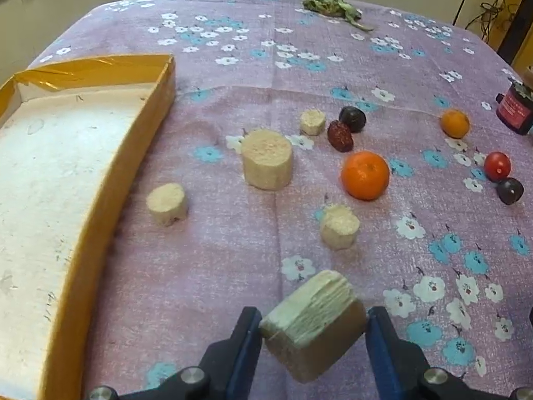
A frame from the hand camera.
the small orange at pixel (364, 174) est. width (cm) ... 3.4
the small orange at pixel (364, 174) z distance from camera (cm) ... 21.7
